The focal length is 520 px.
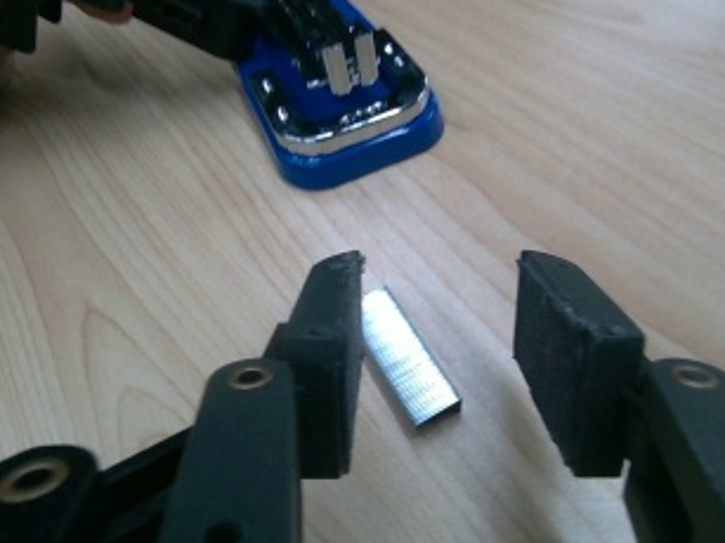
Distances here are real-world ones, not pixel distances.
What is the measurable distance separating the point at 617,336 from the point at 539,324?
0.017 meters

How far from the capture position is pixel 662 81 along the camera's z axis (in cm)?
17.4

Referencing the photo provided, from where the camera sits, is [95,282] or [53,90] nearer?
[95,282]

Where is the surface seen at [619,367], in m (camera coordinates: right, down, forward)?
(0.035, 0.013, 0.067)

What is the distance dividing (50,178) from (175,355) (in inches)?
3.79

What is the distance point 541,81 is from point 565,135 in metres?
0.030

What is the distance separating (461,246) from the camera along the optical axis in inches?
5.78

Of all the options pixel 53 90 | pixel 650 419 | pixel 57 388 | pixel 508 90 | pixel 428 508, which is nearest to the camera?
pixel 650 419

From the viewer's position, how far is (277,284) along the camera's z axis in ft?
0.489

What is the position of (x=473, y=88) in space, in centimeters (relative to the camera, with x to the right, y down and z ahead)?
(4.1, -6.8, 18.6)

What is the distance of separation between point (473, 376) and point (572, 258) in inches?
1.78

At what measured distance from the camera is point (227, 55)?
18.9 cm

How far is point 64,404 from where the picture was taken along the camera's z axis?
13.7 centimetres

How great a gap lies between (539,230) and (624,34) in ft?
0.350

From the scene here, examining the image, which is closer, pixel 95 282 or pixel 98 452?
pixel 98 452

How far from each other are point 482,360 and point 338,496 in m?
0.046

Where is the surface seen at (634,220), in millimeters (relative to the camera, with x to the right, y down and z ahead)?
(79, -15, 143)

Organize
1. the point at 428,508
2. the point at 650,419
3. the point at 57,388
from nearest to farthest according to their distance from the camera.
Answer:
the point at 650,419 < the point at 428,508 < the point at 57,388

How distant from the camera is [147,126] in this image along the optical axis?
20.0cm

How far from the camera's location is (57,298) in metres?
0.158

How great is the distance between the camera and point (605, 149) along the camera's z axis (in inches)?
6.30

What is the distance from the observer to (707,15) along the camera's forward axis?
7.58 inches

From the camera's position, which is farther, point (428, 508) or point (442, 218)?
point (442, 218)
